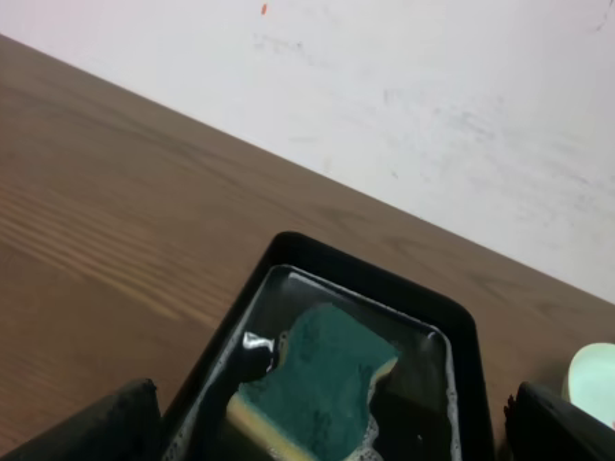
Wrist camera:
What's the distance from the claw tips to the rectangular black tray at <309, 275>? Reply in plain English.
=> Measured from the fingertips, the rectangular black tray at <309, 275> is 29.3 centimetres away.
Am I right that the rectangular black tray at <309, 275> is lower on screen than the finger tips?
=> No.
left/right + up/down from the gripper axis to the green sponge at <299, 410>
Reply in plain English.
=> The sideways and vertical offset from the gripper's axis to the green sponge at <299, 410> is 1.9 centimetres left and 11.9 centimetres down.
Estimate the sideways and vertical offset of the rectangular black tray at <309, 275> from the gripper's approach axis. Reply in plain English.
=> The in-plane displacement from the gripper axis to the rectangular black tray at <309, 275> amounts to 2.2 centimetres left and 11.9 centimetres down.
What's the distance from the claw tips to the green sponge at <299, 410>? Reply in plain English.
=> Measured from the fingertips, the green sponge at <299, 410> is 16.5 centimetres away.
